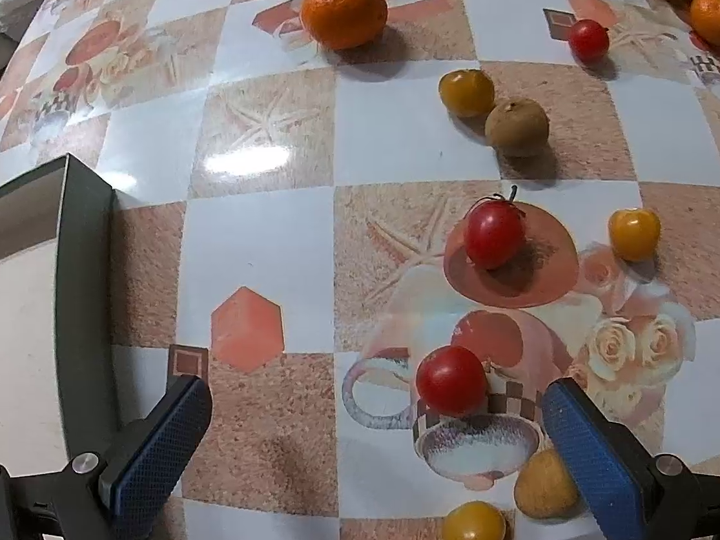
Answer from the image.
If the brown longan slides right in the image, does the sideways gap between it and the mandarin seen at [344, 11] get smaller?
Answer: no
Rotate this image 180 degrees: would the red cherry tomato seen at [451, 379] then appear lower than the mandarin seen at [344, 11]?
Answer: no
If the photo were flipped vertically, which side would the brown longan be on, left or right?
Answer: right
